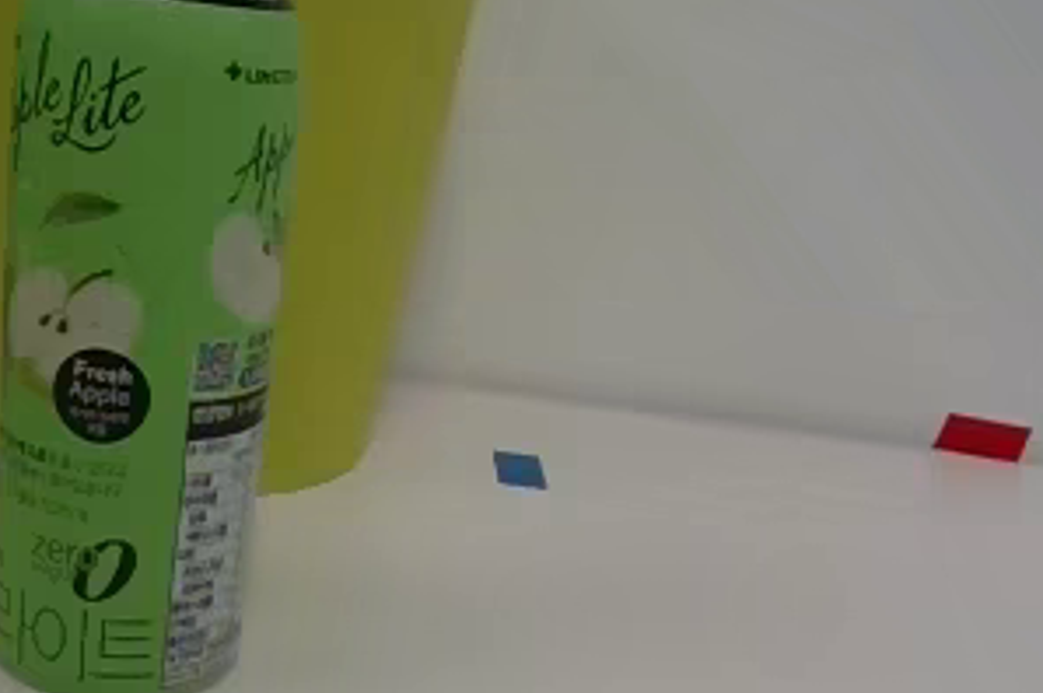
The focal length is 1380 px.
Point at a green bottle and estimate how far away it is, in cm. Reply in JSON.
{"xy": [155, 92], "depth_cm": 27.7}
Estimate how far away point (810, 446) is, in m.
0.642
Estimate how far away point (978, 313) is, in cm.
64.7
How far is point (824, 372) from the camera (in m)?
0.654
